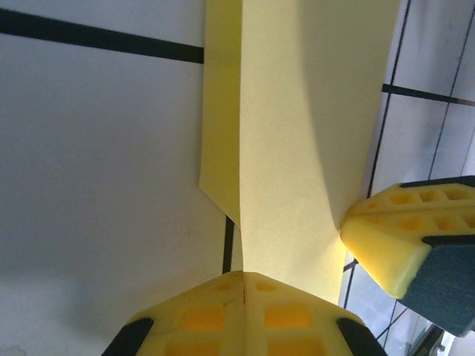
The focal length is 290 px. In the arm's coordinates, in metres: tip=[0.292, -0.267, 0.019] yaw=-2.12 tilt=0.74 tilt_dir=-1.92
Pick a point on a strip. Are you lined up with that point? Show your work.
Strip: pixel (17, 24)
Spot straight below the gripper: (219, 271)
Offset right in the picture ~ -0.043 m
Offset up in the picture ~ 0.072 m
Picture right, in the arm's axes = (cos(yaw), sin(yaw)) = (cos(-2.12), sin(-2.12)) = (-0.522, -0.853)
Picture up, in the arm's axes = (-sin(yaw), cos(yaw)) = (0.853, -0.522)
Move = offset right * picture right + offset up * picture up = -0.043 * (-0.522, -0.853) + 0.072 * (0.853, -0.522) = (0.084, -0.001) m
New position = tip + move = (0.292, -0.267) + (0.084, -0.001) = (0.376, -0.268) m
Distance to move = sqrt(0.084**2 + (-0.001)**2) = 0.084 m
Lined up (within 0.02 m)? 0.084 >= 0.02, so no
